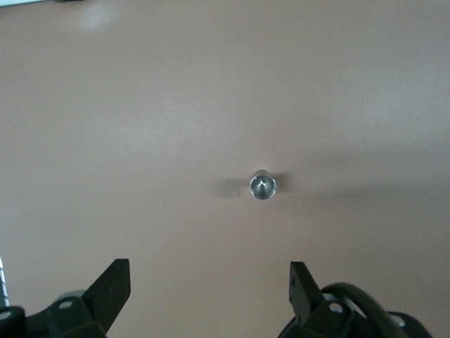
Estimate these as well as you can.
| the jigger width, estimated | 5.0 centimetres. |
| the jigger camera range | 51.1 centimetres. |
